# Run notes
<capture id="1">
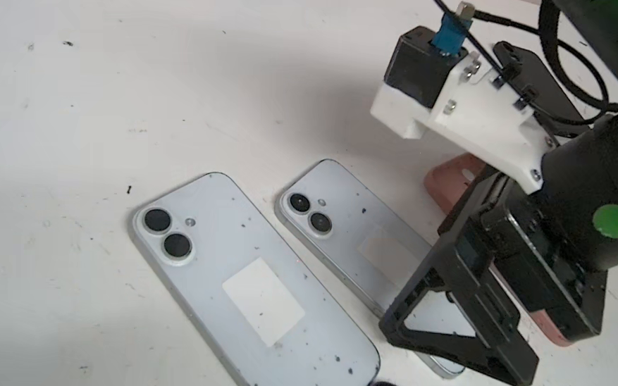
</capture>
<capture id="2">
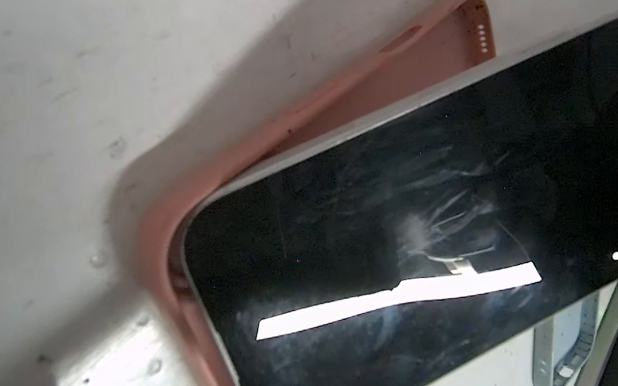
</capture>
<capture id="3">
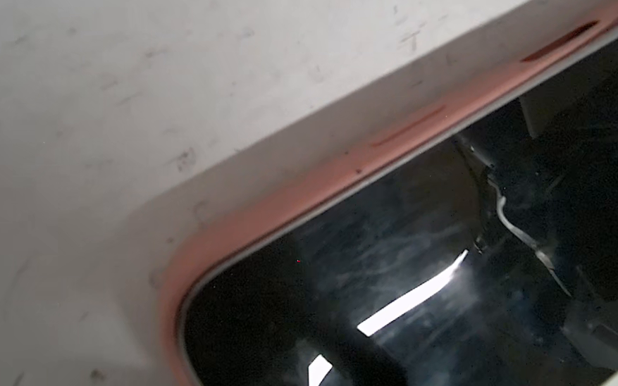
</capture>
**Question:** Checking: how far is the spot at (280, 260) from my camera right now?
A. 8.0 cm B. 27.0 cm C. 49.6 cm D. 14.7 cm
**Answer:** A

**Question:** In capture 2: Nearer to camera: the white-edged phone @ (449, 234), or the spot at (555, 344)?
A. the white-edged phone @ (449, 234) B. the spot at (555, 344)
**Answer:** A

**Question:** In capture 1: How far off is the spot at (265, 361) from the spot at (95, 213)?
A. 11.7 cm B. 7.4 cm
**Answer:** A

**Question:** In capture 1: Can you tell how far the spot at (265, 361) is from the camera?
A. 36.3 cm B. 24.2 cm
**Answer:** B

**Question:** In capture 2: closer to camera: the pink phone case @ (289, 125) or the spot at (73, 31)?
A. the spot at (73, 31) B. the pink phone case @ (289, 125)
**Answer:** A

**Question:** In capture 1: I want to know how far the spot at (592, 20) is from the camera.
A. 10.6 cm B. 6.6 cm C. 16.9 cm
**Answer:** C

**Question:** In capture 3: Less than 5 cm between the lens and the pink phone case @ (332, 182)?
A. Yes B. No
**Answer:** B

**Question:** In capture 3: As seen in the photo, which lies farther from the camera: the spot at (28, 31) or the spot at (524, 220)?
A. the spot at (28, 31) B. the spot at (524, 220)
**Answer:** B

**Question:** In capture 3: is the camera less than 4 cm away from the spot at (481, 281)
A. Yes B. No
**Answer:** B

